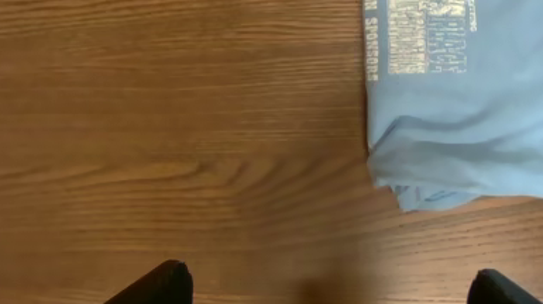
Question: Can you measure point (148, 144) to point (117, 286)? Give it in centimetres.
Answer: 14.2cm.

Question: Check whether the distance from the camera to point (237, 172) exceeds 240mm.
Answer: Yep.

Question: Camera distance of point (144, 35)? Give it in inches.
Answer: 15.6in.

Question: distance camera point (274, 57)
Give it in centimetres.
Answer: 36.7cm.

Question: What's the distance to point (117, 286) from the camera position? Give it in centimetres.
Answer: 45.6cm.

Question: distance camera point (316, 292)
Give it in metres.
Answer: 0.397m.

